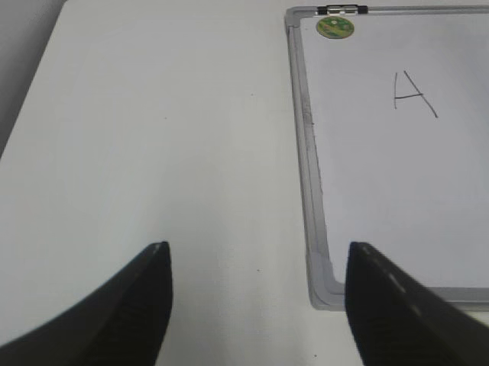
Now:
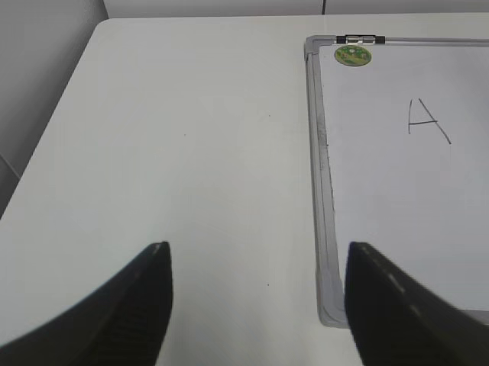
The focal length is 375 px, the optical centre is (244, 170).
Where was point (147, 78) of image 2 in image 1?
[121, 59]
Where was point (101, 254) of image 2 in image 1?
[84, 249]
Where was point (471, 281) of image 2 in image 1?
[459, 256]
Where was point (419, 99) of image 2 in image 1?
[405, 72]
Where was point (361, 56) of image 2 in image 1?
[344, 28]
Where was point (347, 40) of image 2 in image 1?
[328, 11]
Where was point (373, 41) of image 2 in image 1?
[355, 11]
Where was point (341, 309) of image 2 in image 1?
[333, 292]
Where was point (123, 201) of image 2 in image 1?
[103, 192]
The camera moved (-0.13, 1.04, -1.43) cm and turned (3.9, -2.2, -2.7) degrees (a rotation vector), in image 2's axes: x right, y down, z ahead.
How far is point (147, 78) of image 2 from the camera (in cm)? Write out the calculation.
Match in image 1: (121, 59)
Lens distortion: small
Without the rotation = (121, 59) rotated by (-3.9, 2.2, 2.7) degrees = (143, 82)
Shift in x = 143 - 147 = -4 px, too small to triangulate
Depth by eye ≈ 60.2 cm
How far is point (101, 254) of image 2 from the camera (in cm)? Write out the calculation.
Match in image 1: (84, 249)
Lens distortion: small
Without the rotation = (84, 249) rotated by (-3.9, 2.2, 2.7) degrees = (94, 267)
Shift in y = 267 - 254 = 13 px
Pixels from centre = 267 - 170 = 97 px
Depth = (focal length * move down - pixels from centre * move ahead) / shift = (375 * 1.04 - 97 * (-1.43)) / 13 = (390 - (-138.71)) / 13 = 528.71 / 13 = 40.7 cm
